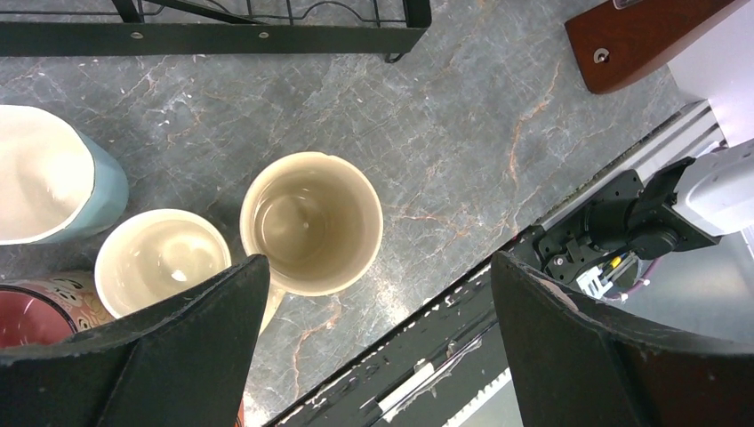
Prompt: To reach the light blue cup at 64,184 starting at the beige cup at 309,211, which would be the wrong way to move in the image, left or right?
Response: right

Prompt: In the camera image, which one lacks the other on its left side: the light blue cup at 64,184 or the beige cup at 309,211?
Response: the light blue cup

